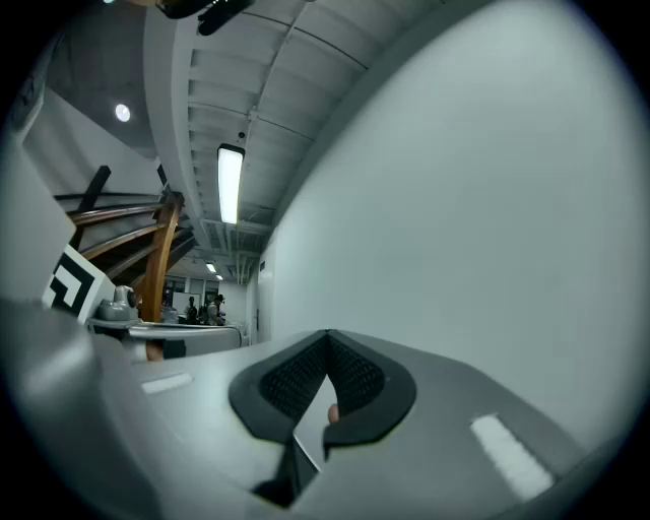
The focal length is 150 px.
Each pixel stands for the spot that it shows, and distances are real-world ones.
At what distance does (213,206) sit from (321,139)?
5.980 feet

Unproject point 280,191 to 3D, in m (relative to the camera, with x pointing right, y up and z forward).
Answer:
(-0.571, 0.759, 1.743)

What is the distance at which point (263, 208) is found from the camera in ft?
6.587

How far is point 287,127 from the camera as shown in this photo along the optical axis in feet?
3.331

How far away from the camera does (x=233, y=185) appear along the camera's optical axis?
1170 millimetres

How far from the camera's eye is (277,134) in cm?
106.2

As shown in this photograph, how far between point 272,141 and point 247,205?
1044 mm

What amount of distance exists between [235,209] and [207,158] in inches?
24.01

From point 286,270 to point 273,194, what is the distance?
42.88 inches

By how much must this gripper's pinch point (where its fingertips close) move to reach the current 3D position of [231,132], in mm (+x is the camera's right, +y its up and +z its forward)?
(-819, 1089, 863)

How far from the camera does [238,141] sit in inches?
41.55

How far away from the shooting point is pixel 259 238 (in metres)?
2.726

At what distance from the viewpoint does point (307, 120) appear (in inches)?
38.47

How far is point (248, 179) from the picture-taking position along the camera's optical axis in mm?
1490

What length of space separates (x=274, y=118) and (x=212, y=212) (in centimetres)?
177.9

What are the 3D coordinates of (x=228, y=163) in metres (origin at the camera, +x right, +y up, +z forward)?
(-0.758, 0.690, 0.941)

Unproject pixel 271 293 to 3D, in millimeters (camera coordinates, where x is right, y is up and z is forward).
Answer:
(-608, -427, 1573)

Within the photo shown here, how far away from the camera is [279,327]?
48.85 inches

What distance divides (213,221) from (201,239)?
857 millimetres
